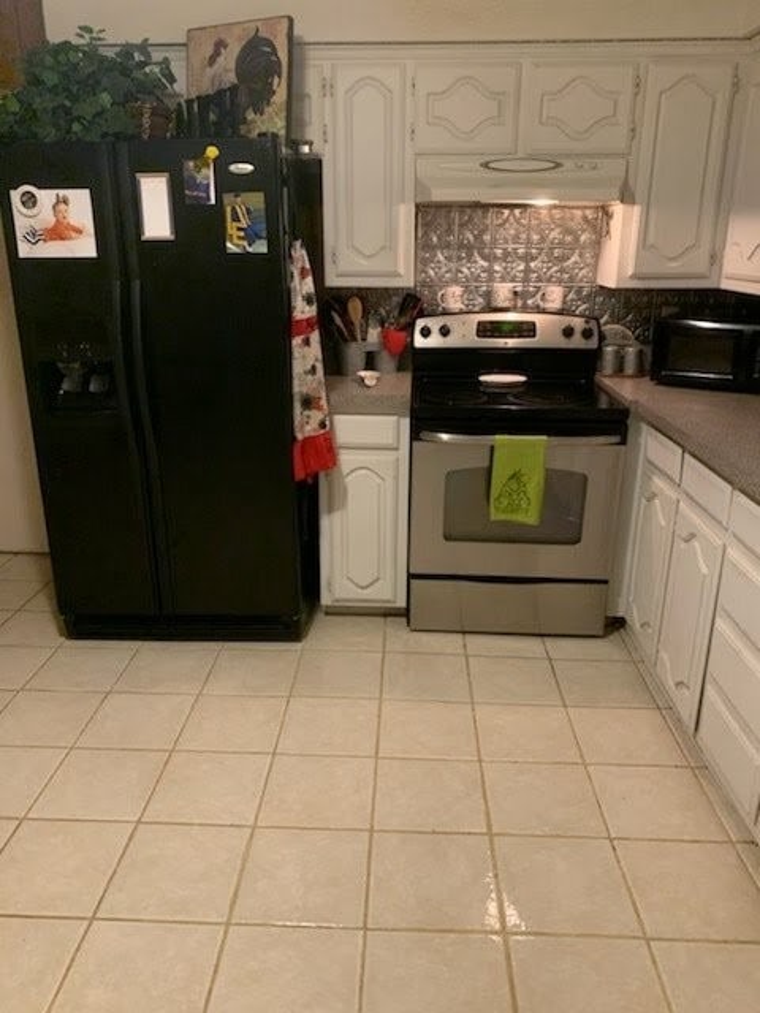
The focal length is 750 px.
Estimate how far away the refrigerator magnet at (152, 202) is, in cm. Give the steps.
Opposite edges: (152, 172), (158, 241)
Actual size ≈ 20.9 cm
Size in pixels = √((158 − 152)² + (241 − 172)²) = 69 px
Depth = focal length × actual size / size in pixels = 750 × 20.9 / 69 = 227.2 cm
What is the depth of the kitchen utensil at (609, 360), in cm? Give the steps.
Opposite edges: (610, 344), (610, 376)
Actual size ≈ 12.7 cm
Size in pixels = 376 − 344 = 32 px
Depth = focal length × actual size / size in pixels = 750 × 12.7 / 32 = 297.7 cm
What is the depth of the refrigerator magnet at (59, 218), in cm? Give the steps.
Opposite edges: (12, 221), (94, 221)
Actual size ≈ 25.0 cm
Size in pixels = 94 − 12 = 82 px
Depth = focal length × actual size / size in pixels = 750 × 25.0 / 82 = 228.7 cm
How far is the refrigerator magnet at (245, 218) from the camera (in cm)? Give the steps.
Opposite edges: (245, 191), (245, 253)
Actual size ≈ 18.6 cm
Size in pixels = 253 − 191 = 62 px
Depth = focal length × actual size / size in pixels = 750 × 18.6 / 62 = 225.0 cm
